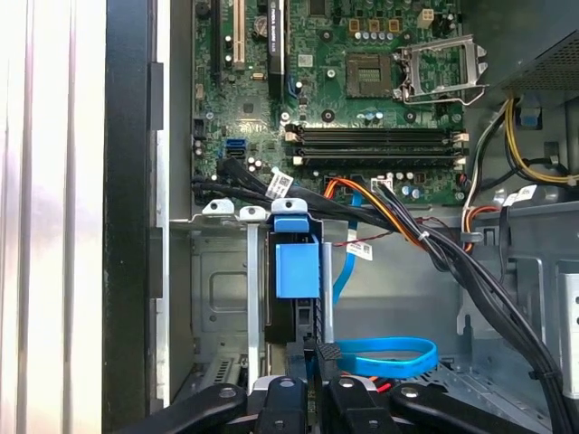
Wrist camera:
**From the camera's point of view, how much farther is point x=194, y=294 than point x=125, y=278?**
16.9 cm

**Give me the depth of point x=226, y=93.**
31.8 cm

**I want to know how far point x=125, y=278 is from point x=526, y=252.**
25.7 cm

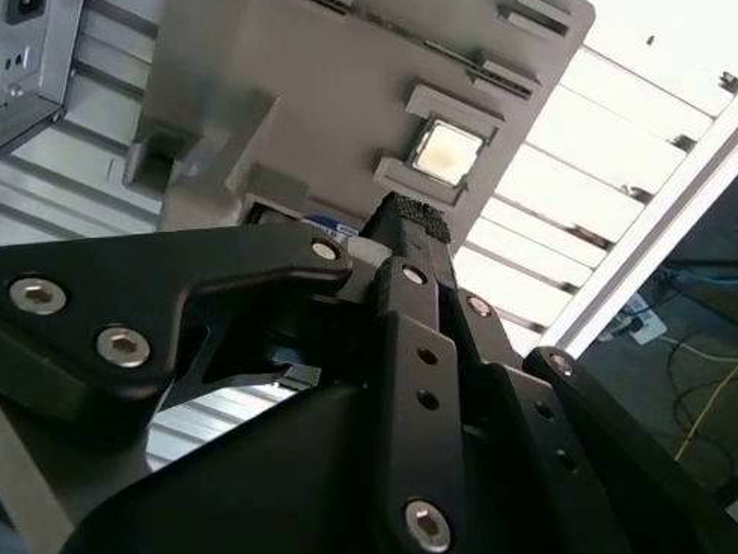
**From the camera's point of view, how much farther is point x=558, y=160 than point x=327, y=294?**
25.6 cm

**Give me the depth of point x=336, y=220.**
37.2 cm

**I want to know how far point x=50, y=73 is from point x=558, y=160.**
30.7 cm

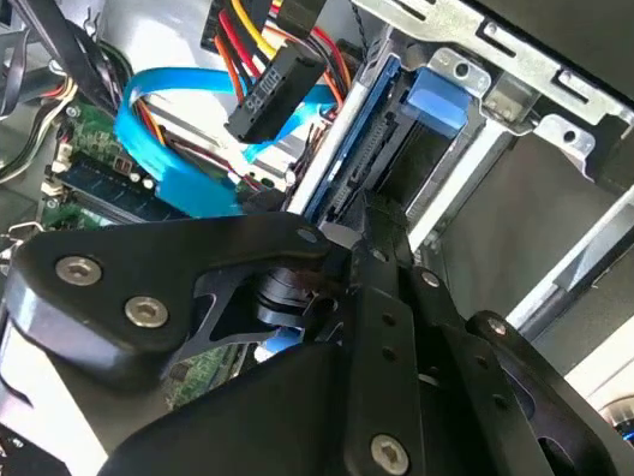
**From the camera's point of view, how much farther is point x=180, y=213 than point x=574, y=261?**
17.3 cm

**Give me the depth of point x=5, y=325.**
7.7 cm

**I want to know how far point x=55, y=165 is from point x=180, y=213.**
7.9 cm

